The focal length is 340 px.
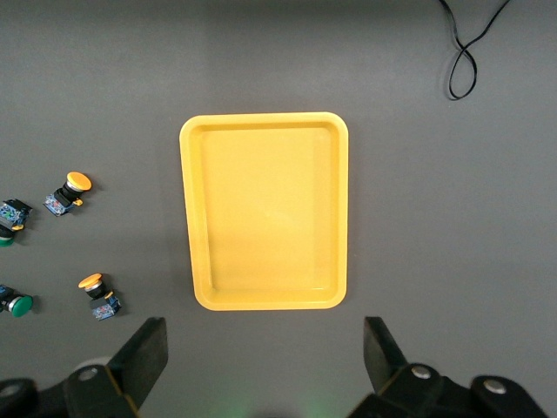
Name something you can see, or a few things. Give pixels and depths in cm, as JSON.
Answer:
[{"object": "orange-yellow buttons", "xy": [68, 193], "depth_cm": 56.4}, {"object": "yellow tray", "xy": [261, 209], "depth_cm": 58.1}]

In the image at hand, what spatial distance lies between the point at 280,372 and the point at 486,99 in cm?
60.5

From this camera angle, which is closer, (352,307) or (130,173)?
(130,173)

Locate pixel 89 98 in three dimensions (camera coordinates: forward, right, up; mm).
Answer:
(549, -315, 183)

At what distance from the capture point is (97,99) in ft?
1.801

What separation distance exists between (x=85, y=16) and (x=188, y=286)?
473 mm

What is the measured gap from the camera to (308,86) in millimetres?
536

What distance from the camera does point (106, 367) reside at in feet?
0.378

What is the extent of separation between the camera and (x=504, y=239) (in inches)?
23.04

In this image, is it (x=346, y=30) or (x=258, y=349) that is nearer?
(x=346, y=30)

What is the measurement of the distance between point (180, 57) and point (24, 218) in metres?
0.392

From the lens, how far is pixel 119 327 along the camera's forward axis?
64.2 cm

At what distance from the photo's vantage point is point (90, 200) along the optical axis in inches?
23.13

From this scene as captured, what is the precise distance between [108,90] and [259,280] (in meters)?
0.410

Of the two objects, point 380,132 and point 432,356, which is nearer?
point 380,132

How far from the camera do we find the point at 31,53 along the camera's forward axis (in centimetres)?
53.6

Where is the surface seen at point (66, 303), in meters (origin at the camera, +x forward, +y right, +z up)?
(0.633, -0.407, -0.177)

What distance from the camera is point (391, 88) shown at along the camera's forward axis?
1.752 ft
